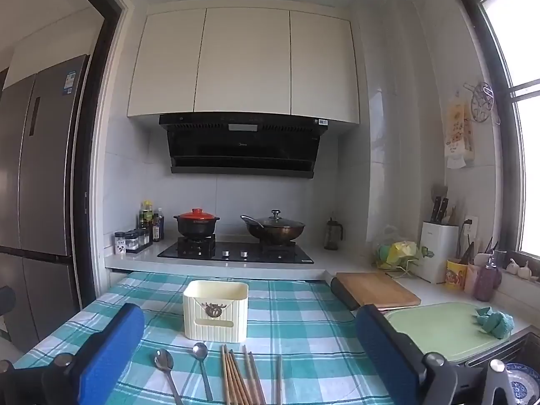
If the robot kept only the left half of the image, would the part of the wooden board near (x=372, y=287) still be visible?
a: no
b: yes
a
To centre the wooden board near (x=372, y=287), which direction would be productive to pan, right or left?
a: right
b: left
a
